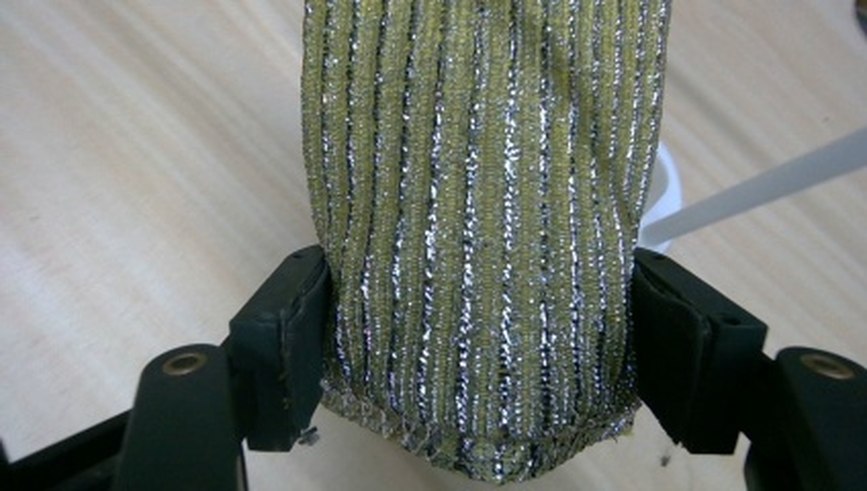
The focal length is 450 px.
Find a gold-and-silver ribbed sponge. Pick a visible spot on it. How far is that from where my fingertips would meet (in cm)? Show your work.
Where the fingertips would meet: pixel (467, 271), depth ≈ 11.2 cm
Gold-and-silver ribbed sponge: pixel (483, 103), depth ≈ 7.0 cm
Ahead = object depth − fingertip depth = 7.0 − 11.2 = -4.2 cm
Right of the fingertips ≈ -0.1 cm
Down from the fingertips ≈ -2.9 cm
Straight-line distance = √(ahead² + right² + down²) = √((-4.2)² + (-0.1)² + (-2.9)²) = 5.1 cm
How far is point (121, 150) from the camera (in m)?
0.155
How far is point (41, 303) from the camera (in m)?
0.140
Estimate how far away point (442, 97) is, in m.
0.071
